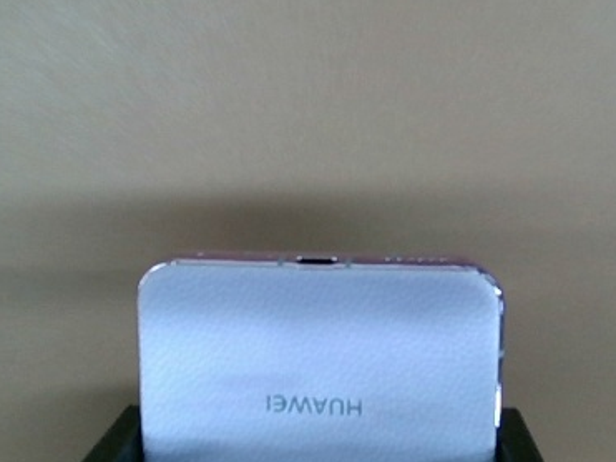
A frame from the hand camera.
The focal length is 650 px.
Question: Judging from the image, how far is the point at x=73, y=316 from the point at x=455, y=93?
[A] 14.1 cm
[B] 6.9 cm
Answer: A

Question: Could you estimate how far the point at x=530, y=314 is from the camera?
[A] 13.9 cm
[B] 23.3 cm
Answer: B

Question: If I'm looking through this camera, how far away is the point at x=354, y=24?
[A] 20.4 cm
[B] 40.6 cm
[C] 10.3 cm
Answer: A

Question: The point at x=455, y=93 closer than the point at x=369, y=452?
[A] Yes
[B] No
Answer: B

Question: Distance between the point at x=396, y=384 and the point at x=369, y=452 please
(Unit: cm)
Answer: 1.5 cm

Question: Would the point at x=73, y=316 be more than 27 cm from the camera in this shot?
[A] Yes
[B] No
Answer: B

